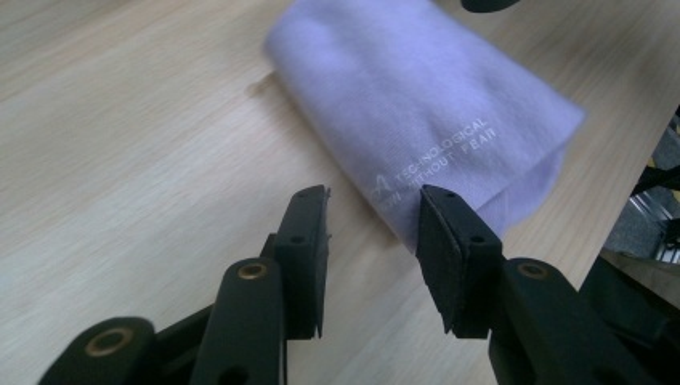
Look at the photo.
[request] Checking: how far is point x=425, y=206 from my camera right now (cm)? Number only.
[reply] 8.9
[request] Please compare point x=302, y=72 and point x=303, y=310 and say which is nearer to the camera.
[reply] point x=303, y=310
[request] So which is further, point x=347, y=334 or point x=618, y=178?
[reply] point x=618, y=178
[request] At what distance from the camera does point x=470, y=116 appear (cm)? Number only.
[reply] 11.3
